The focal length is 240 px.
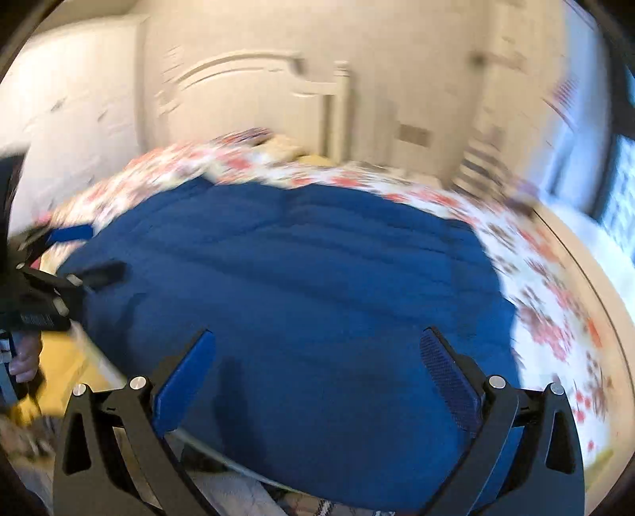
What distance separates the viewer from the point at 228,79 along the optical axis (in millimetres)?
1162

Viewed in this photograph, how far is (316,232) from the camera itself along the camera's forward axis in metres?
0.245

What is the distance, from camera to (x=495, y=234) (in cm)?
39.6

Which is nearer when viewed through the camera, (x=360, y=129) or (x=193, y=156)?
(x=193, y=156)

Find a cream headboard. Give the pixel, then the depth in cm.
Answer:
(254,99), 120.9 cm

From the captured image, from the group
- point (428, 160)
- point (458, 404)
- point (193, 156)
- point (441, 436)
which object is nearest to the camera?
point (458, 404)

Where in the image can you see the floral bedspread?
[556,310]

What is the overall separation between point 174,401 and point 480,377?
0.352ft

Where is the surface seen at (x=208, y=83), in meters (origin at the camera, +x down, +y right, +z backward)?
(-1.198, -0.733, -1.200)

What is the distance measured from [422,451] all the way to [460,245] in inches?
9.57

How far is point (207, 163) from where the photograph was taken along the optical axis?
0.556 meters

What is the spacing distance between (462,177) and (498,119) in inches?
12.61

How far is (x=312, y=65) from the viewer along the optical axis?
3.385ft

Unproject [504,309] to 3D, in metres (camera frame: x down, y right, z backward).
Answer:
(0.047, 0.184, -0.188)

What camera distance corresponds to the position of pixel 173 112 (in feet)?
4.616

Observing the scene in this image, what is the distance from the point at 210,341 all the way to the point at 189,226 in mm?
191

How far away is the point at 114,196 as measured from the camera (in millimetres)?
400

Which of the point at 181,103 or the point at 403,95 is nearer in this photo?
the point at 403,95

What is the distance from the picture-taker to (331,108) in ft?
3.693
